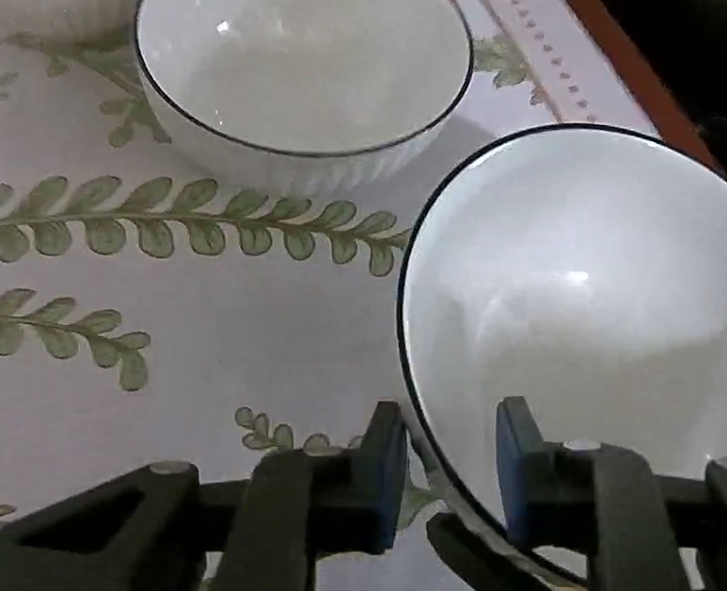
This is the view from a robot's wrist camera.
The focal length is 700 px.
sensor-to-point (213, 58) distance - 26.2 centimeters
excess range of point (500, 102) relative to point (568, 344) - 12.7 centimeters
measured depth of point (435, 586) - 21.4 centimeters
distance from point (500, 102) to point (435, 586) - 21.6 centimeters
